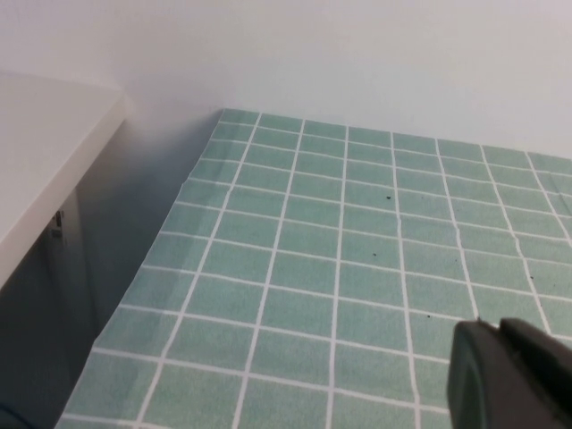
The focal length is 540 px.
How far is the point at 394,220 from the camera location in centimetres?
42.5

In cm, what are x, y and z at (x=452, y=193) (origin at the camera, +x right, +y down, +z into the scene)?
(14.6, -2.4, 46.5)

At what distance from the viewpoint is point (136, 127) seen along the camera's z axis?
56.9 centimetres

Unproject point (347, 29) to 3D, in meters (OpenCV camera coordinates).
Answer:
(0.059, -0.175, 0.494)

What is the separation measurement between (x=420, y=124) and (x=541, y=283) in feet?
0.72

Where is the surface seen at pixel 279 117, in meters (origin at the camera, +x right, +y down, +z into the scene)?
(-0.003, -0.106, 0.548)

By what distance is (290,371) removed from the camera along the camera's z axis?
298mm

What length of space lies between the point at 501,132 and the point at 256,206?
280 millimetres

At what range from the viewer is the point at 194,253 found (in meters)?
0.37

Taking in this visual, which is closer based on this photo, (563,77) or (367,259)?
(367,259)

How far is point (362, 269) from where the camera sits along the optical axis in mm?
374

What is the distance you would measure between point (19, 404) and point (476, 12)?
74.3cm

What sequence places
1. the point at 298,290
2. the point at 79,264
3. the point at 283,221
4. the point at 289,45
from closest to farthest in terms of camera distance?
the point at 298,290 < the point at 283,221 < the point at 289,45 < the point at 79,264

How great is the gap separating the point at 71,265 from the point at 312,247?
13.03 inches

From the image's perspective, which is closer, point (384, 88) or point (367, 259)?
point (367, 259)

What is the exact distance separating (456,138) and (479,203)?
0.12 metres

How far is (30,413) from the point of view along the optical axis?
763 mm

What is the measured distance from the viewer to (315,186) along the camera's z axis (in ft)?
1.48

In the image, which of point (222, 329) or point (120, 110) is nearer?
point (222, 329)

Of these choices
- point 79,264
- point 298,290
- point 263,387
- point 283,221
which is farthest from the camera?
point 79,264

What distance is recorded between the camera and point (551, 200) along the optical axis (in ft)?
1.51

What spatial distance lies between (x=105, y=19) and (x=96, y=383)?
358 millimetres

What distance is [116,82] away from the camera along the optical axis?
54.1 cm
